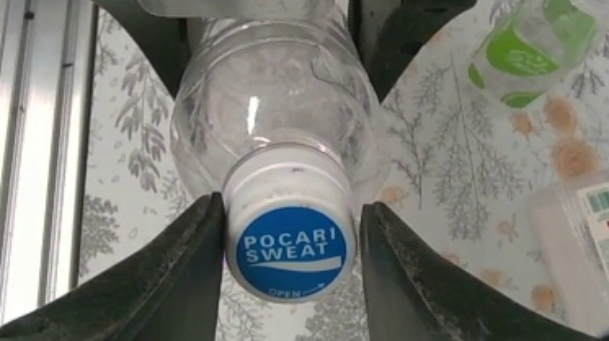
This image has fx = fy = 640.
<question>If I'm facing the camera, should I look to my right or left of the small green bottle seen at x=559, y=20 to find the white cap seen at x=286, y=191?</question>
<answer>Right</answer>
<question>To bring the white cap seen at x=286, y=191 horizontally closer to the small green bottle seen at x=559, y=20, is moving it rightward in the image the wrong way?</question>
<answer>No</answer>
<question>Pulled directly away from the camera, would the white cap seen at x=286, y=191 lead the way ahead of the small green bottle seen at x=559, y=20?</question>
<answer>No</answer>
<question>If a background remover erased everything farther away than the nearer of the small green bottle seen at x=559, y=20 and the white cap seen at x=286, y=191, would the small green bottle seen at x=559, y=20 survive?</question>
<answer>No</answer>
